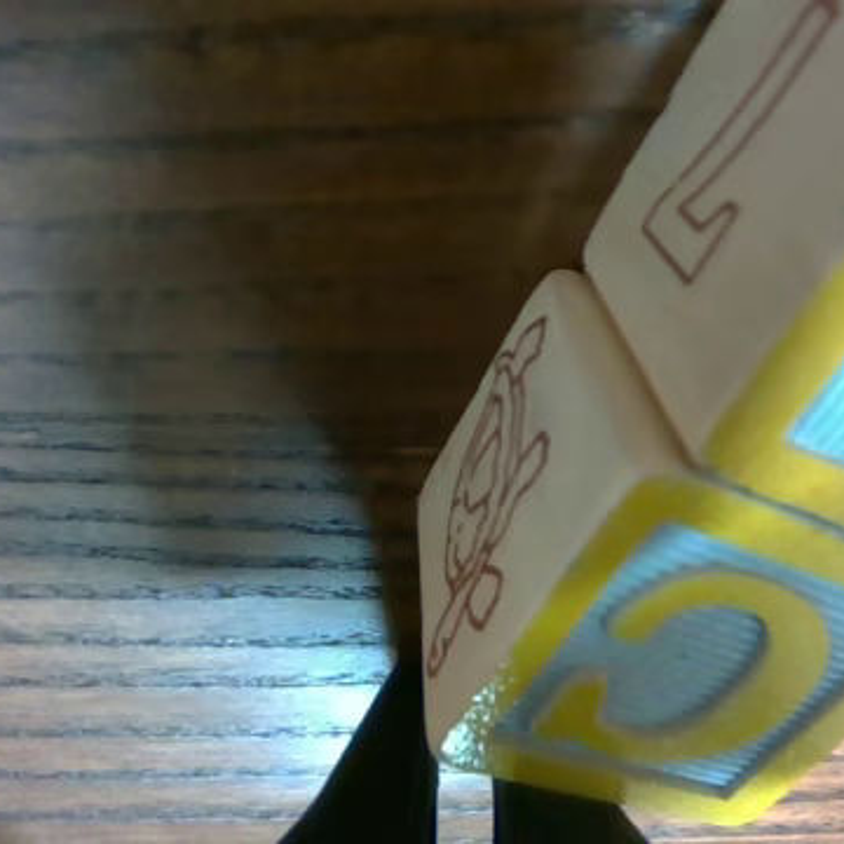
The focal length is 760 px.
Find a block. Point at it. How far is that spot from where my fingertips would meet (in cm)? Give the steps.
Where the fingertips would meet: pixel (452, 693), depth ≈ 9.5 cm
Block: pixel (678, 634), depth ≈ 5.3 cm
Ahead = object depth − fingertip depth = 5.3 − 9.5 = -4.2 cm
Right of the fingertips ≈ 1.6 cm
Down from the fingertips ≈ -1.9 cm
Straight-line distance = √(ahead² + right² + down²) = √((-4.2)² + 1.6² + (-1.9)²) = 4.9 cm
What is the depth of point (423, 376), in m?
0.072
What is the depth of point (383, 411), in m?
0.073
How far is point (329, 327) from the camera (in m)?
0.068
